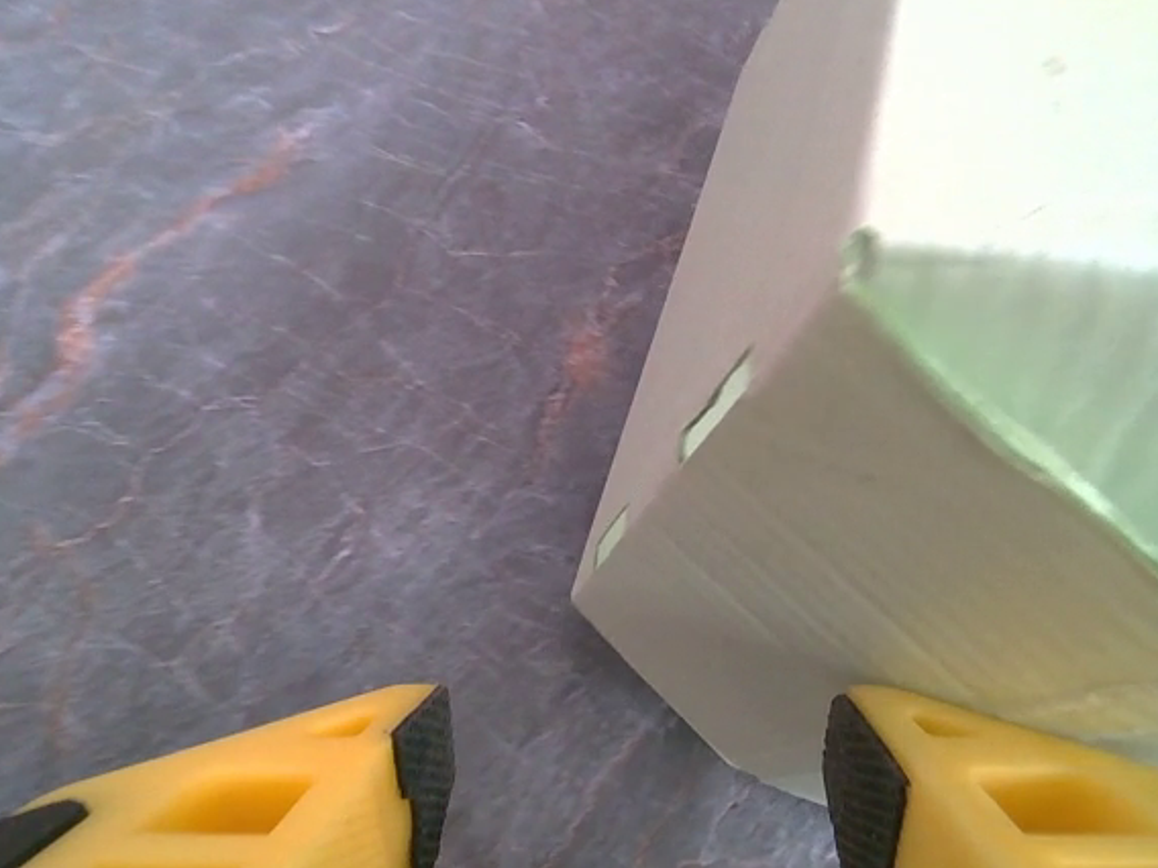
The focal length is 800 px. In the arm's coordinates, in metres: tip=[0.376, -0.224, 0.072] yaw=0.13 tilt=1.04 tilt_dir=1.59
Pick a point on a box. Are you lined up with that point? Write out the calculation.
Box: pixel (910, 528)
Spot straight below the gripper: (587, 800)
Gap right in the image: about 0.020 m
Gap up in the image: about 0.011 m
Image right, in the arm's axes = (cos(yaw), sin(yaw)) = (cos(0.13), sin(0.13)) = (0.992, 0.130)
Image up, in the arm's axes = (-sin(yaw), cos(yaw)) = (-0.130, 0.992)
Move = gap right * image right + gap up * image up = 0.020 * (0.992, 0.130) + 0.011 * (-0.130, 0.992) = (0.018, 0.014) m
Target = tip + move = (0.376, -0.224) + (0.018, 0.014) = (0.394, -0.210) m
Length of the move = sqrt(0.018^2 + 0.014^2) = 0.023 m
Lined up (within 0.02 m)? 0.023 >= 0.02, so no
